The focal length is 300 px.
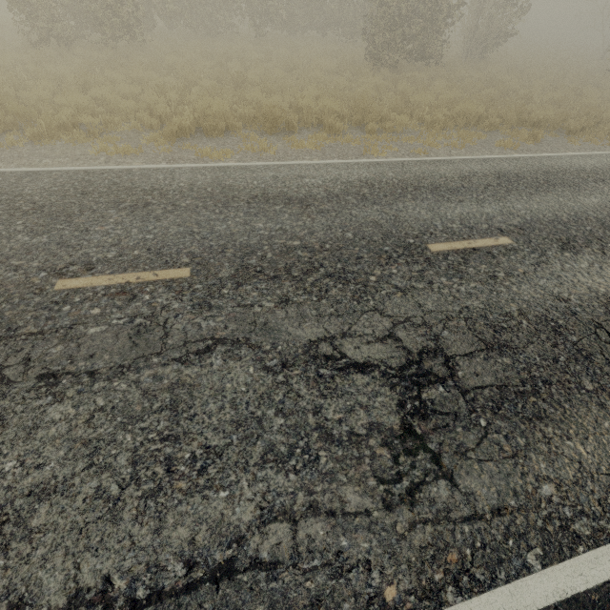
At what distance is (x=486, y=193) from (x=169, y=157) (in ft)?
22.6

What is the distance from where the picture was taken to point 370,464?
254 cm

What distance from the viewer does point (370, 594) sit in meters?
2.03

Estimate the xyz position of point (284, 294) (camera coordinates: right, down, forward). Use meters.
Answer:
(-0.25, -0.14, 3.76)

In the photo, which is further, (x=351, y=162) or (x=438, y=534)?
(x=351, y=162)

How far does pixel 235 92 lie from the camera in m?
10.2

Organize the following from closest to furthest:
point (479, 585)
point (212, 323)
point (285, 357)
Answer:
point (479, 585) < point (285, 357) < point (212, 323)

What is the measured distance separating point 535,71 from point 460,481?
2251 centimetres

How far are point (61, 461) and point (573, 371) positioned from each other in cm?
494

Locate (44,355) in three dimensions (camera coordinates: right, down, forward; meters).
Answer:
(-2.53, 0.49, 2.96)

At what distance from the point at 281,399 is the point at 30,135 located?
8.62 m

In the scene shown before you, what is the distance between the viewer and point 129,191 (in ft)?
17.5

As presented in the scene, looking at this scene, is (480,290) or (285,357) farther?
(480,290)

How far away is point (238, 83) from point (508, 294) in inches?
476

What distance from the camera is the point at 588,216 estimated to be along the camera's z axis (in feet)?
18.9

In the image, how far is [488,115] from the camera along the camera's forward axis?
35.1ft

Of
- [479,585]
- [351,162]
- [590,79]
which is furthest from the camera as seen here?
[590,79]

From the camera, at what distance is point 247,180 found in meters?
5.94

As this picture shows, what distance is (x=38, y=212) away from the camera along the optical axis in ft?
15.2

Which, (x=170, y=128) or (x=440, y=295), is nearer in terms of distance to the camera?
(x=440, y=295)

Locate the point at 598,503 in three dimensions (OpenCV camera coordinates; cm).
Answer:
(240, 163, 250)

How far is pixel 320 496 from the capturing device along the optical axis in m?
2.36
